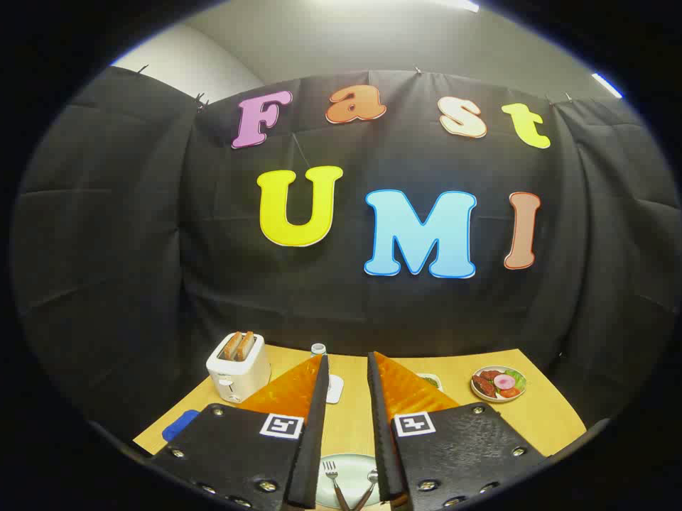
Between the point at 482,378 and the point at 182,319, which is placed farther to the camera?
the point at 182,319

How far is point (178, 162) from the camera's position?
1.596 ft

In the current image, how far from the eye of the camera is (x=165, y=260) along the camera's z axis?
20.64 inches

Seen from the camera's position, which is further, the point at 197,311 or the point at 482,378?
the point at 197,311

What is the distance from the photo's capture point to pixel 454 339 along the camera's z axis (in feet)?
1.66

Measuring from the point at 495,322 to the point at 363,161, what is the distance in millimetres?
575

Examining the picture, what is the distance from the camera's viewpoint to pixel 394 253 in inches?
19.51

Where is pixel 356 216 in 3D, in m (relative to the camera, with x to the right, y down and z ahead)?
(0.033, -0.098, 0.497)

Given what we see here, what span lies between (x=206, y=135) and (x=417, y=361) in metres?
0.92

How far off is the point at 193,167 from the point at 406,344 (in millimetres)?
814

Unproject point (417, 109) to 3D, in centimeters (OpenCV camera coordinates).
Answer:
(18.0, -41.2, 42.4)

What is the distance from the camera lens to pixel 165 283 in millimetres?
525

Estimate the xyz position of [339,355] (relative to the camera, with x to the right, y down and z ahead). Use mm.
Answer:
(-5, 312, 565)

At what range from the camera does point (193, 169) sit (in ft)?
1.69

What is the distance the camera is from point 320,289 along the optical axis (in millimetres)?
538

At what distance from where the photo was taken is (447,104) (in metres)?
0.41

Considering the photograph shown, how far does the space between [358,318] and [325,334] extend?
0.341 feet

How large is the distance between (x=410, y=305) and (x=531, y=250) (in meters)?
0.36

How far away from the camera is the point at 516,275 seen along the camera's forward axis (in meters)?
0.45

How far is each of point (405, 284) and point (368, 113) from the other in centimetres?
48.5
